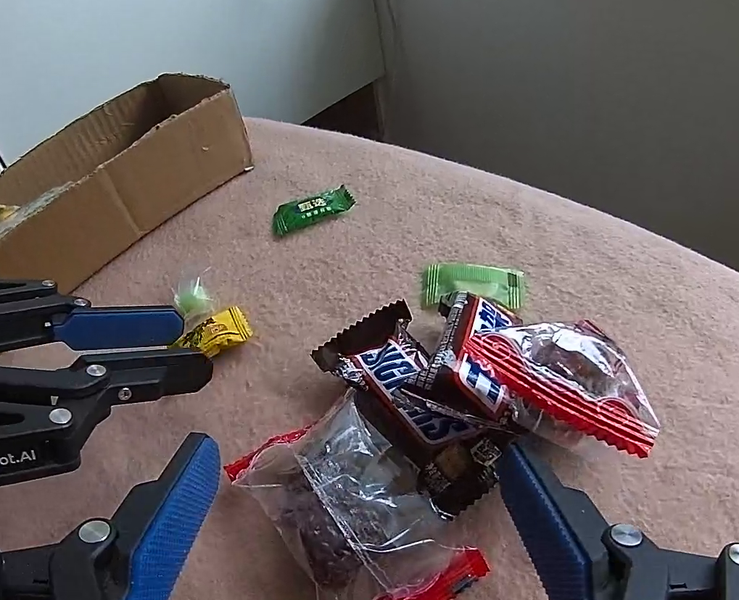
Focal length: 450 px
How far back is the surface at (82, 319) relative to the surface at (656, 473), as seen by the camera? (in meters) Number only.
0.029
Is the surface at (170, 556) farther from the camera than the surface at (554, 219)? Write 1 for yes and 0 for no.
0
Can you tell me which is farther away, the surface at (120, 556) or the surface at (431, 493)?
surface at (431, 493)
